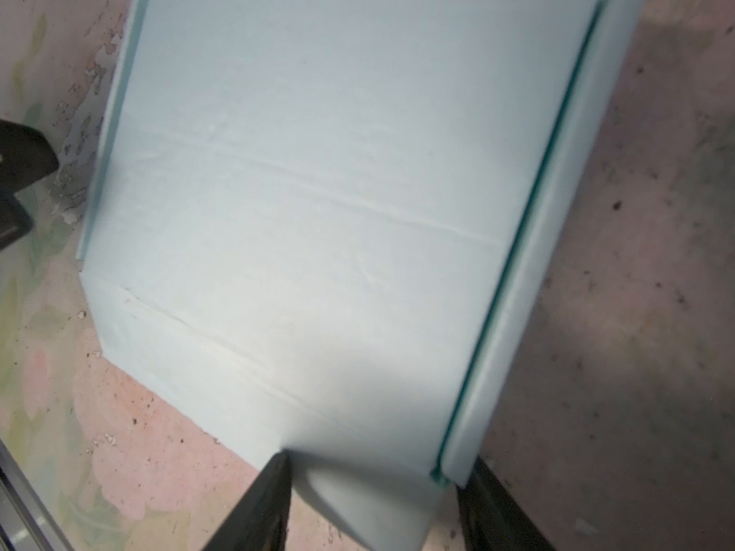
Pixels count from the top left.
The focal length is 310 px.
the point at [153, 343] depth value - 0.109m
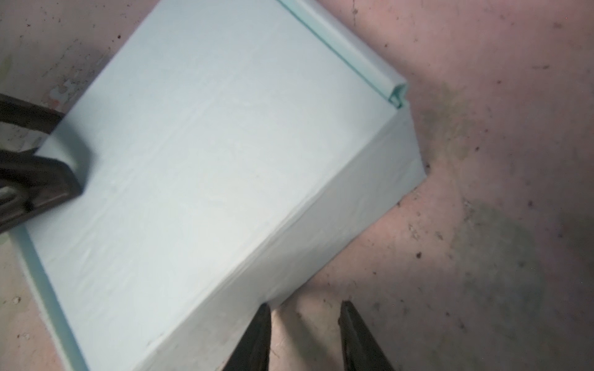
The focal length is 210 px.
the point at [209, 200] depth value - 0.076m
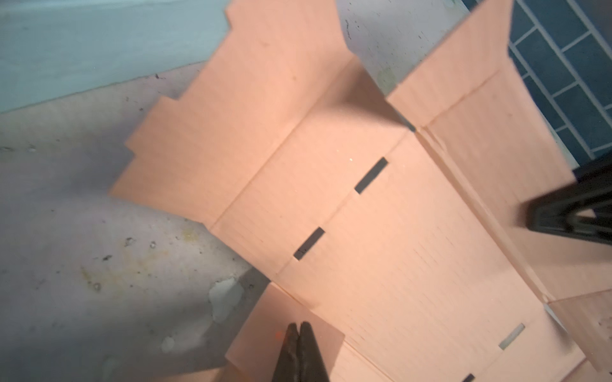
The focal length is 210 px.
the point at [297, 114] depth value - 0.090m
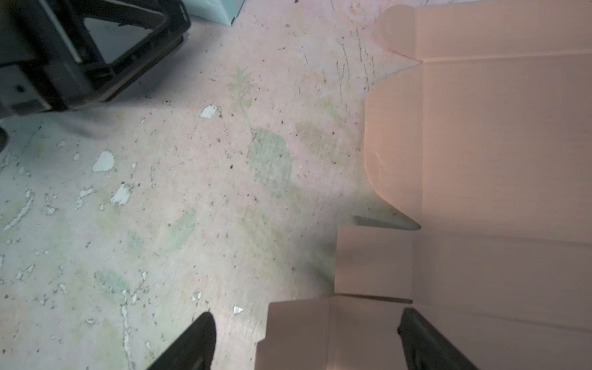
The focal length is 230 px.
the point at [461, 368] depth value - 0.060m
